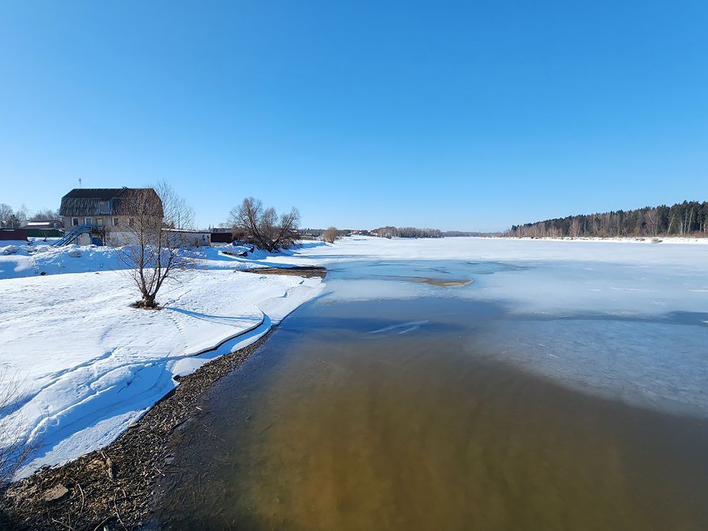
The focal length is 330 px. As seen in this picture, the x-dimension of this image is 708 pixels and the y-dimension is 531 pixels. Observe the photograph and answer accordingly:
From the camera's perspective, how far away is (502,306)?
1300 cm

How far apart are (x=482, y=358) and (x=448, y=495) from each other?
4503 millimetres

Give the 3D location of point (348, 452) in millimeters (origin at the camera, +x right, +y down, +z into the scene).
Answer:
(-74, 2490, 4391)

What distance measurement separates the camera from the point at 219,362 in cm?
746

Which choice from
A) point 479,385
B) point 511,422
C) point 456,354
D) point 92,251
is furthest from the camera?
point 92,251

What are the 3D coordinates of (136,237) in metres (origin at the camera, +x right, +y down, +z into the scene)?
(-7.60, -0.97, 11.53)

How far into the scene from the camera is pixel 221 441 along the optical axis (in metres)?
4.63

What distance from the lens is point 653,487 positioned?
3816 millimetres

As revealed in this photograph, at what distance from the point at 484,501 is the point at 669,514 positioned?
6.21 ft

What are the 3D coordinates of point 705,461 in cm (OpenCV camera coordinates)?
(453, 252, 425)

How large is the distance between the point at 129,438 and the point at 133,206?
9.27m

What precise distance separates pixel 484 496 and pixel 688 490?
2.39 metres

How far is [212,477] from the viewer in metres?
3.89

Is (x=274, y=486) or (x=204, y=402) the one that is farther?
(x=204, y=402)

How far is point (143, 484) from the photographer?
3771 millimetres

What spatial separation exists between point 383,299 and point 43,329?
1108 centimetres

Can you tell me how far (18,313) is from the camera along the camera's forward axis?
9.23m

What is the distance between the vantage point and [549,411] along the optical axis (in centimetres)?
544

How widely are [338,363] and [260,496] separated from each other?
392 cm

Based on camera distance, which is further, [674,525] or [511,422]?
[511,422]

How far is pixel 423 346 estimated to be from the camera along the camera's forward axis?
27.9 feet

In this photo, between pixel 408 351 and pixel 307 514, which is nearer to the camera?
pixel 307 514

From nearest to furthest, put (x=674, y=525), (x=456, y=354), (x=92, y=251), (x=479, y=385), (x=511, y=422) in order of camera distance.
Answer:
(x=674, y=525) < (x=511, y=422) < (x=479, y=385) < (x=456, y=354) < (x=92, y=251)
